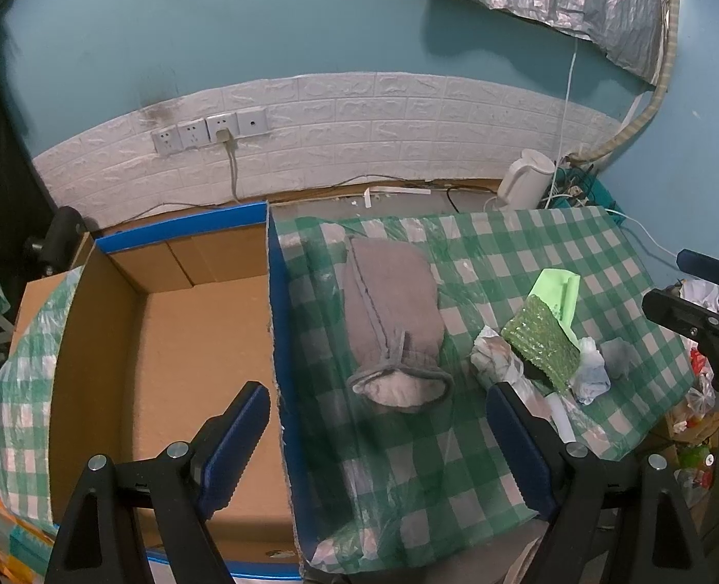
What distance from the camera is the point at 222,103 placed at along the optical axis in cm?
65.2

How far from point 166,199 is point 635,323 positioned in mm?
1229

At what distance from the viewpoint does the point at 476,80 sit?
2.289ft

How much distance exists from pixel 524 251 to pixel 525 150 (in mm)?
599

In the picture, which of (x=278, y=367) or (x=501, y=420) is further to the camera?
(x=278, y=367)

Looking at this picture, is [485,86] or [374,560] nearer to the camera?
[374,560]

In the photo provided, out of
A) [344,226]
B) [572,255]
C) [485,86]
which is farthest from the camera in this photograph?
[485,86]

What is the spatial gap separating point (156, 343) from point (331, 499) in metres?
0.263

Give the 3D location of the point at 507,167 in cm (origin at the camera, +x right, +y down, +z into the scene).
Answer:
(53.0, -45.5, 99.5)

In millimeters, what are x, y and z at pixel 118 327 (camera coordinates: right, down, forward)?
(-293, 41, 300)

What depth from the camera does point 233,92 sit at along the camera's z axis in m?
0.637

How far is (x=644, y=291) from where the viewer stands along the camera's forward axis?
394mm

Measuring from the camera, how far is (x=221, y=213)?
28.0 cm

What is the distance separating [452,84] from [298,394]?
0.851m

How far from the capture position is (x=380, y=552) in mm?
206

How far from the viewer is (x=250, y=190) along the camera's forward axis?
91.2cm

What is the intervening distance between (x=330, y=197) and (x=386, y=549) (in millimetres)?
946

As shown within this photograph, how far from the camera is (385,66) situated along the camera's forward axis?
0.650 meters

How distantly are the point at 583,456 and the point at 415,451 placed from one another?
0.232 metres

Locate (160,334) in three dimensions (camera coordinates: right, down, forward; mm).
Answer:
(-241, 50, 326)

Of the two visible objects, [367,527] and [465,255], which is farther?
[465,255]

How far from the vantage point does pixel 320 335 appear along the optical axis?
1.062 feet

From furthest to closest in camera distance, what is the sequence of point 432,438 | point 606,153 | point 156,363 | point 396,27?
point 606,153
point 396,27
point 156,363
point 432,438
